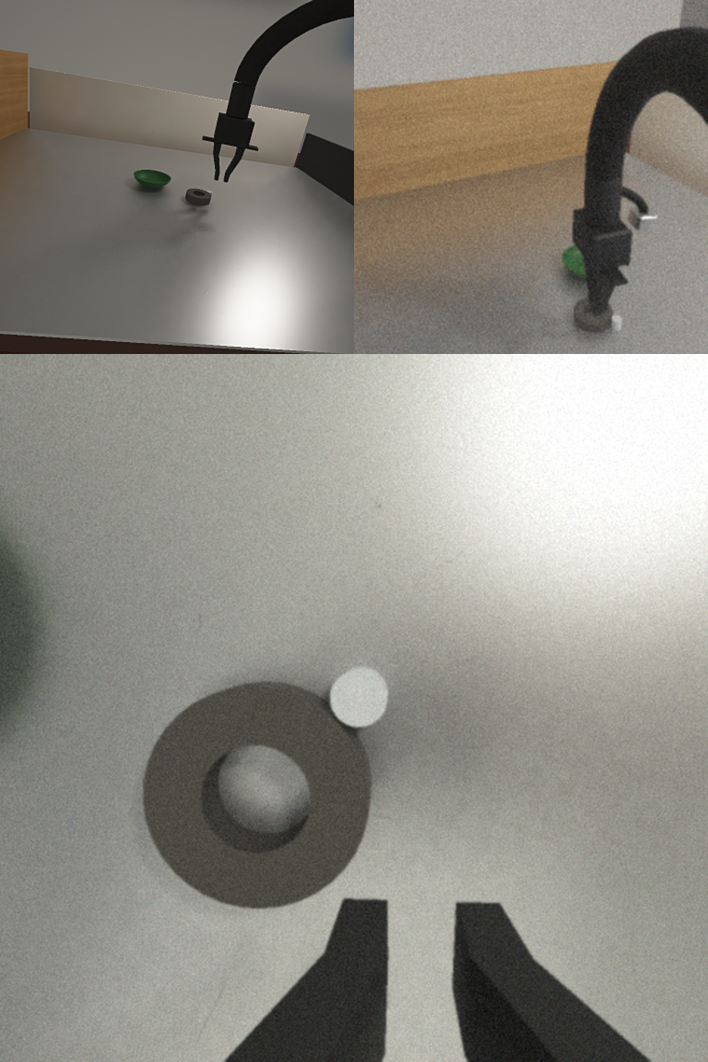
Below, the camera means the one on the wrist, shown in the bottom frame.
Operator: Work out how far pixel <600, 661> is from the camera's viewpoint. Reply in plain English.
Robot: I'd estimate 0.194 meters.
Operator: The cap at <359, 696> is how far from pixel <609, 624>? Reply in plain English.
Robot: 0.081 meters
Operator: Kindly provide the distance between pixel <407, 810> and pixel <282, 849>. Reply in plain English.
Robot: Around 0.042 meters, point to point.
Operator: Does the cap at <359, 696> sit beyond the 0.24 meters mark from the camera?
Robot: no
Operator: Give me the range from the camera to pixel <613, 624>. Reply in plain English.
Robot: Somewhere near 0.193 meters.
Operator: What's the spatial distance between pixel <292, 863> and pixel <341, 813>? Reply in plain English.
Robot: Looks like 0.021 meters.
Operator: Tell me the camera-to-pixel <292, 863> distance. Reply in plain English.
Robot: It's about 0.187 meters away.
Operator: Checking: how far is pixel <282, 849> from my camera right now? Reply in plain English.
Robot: Roughly 0.187 meters from the viewpoint.
